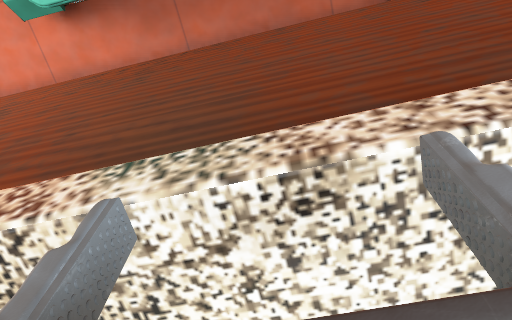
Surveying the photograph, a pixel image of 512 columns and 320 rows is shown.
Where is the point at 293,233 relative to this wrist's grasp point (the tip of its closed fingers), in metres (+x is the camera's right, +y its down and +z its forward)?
(0.012, 0.022, 0.031)

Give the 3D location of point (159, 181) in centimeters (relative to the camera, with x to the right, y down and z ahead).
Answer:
(-4.4, 1.0, 18.8)

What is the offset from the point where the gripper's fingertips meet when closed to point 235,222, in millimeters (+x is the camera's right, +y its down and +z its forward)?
(-14, 17, 29)

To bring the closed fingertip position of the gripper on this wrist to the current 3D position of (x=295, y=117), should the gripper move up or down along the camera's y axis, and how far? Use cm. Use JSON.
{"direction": "up", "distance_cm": 5.3}

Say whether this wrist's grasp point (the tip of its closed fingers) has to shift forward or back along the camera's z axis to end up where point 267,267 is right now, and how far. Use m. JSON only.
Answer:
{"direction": "forward", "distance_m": 0.039}

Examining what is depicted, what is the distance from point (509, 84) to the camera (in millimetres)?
192

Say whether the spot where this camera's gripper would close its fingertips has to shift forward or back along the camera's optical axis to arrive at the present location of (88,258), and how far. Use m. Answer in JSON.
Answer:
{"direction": "back", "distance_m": 0.026}

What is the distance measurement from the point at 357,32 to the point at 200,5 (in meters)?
0.468

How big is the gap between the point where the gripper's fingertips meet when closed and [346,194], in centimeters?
4.0

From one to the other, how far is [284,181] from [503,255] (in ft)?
0.300

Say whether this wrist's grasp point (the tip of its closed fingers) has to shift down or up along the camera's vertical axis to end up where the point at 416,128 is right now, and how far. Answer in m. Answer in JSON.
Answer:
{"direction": "up", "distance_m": 0.025}

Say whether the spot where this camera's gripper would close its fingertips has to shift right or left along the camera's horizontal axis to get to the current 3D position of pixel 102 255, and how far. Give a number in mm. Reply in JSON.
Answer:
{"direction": "left", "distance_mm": 55}

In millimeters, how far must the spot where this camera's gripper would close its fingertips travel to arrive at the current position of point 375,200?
52

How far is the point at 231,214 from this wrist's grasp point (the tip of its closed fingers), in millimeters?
34

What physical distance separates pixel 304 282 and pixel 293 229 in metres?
0.031

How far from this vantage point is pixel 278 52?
72.3 cm

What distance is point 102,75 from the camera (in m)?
1.004

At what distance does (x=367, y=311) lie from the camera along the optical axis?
0.062 meters

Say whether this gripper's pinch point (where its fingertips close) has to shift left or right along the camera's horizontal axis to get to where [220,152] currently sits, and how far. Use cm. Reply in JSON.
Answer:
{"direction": "left", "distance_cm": 2.2}

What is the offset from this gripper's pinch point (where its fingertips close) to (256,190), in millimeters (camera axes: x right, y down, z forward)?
(-4, 2, 22)
